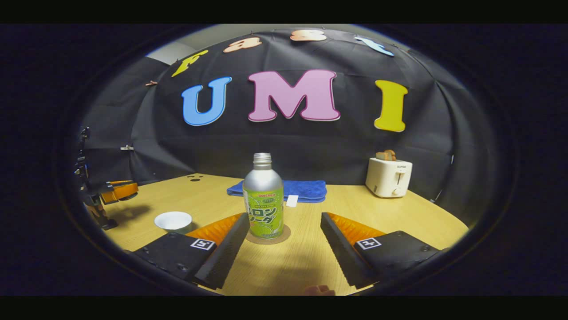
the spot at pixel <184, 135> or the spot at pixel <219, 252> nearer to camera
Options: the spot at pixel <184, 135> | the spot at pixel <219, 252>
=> the spot at pixel <219, 252>
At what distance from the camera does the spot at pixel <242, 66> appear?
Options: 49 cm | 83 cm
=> 49 cm
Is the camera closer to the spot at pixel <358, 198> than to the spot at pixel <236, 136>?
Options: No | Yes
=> Yes
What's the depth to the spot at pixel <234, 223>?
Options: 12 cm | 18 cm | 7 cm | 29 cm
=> 12 cm
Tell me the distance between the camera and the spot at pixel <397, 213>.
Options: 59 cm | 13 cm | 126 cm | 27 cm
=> 27 cm
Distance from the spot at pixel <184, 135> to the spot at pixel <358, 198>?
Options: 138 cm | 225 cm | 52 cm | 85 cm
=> 85 cm
